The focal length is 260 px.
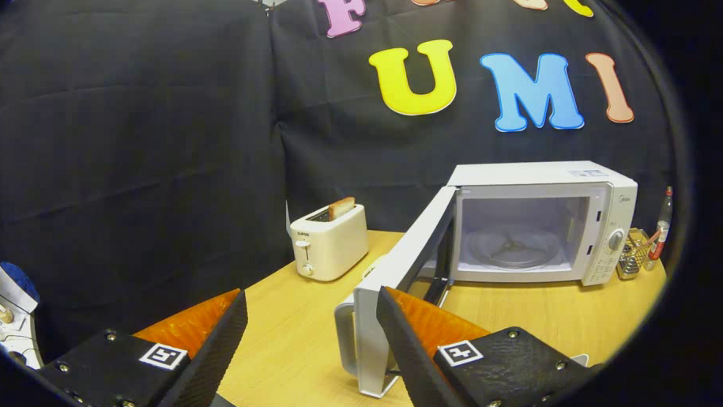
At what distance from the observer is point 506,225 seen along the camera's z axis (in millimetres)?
620

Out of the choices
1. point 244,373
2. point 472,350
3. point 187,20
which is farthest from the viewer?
point 187,20

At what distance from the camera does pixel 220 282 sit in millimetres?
807

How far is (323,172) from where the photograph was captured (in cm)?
102.3

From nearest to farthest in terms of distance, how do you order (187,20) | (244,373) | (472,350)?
(472,350) → (244,373) → (187,20)

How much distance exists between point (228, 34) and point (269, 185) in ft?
2.491

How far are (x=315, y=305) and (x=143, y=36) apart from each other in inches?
42.05

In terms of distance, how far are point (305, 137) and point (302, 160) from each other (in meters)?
0.107

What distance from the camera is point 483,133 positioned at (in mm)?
767

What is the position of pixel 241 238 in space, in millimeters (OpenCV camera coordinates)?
(-443, 155, 885)

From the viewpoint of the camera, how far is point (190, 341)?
72 mm

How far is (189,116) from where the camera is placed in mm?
665

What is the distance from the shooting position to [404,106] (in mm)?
851

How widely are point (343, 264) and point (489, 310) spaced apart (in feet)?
1.197

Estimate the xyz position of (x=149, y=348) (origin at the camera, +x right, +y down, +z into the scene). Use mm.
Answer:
(-69, 62, 53)

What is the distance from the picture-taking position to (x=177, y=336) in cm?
7.2

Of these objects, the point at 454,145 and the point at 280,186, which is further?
the point at 280,186

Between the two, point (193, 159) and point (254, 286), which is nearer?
point (254, 286)

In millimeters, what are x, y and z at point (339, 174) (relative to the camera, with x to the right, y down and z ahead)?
(-85, -131, 1007)

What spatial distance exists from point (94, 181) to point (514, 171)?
1.090 meters

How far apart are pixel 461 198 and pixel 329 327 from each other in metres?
0.355

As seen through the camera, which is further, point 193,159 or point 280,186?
point 280,186

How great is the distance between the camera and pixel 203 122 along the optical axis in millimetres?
712
